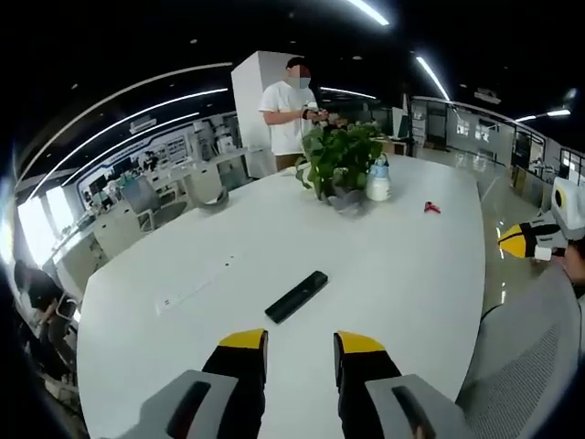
Is point (270, 341) nearer to the camera than point (270, 171), or the other way round? Answer: Of point (270, 341) and point (270, 171), the one nearer the lens is point (270, 341).
Point (357, 101) is how far from point (201, 222)? A rough figure will do. Answer: Going straight from point (201, 222) to point (357, 101) covers 15ft.
Is point (194, 112) at less than 20ft from the camera? Answer: yes
I want to know how far point (357, 101) is from the camera. A rough figure will do. Answer: The scene depth at point (357, 101) is 12ft.
Point (154, 225) to point (214, 226), how far? A rough figure will do. Answer: Point (154, 225) and point (214, 226) sit about 4ft from each other.
I'm checking: point (214, 226) further than 3.1ft from the camera? Answer: no
how far away is point (154, 225) from the camera in this shot
A rough figure will do. Answer: From the viewpoint of this photo, point (154, 225) is 5ft away.
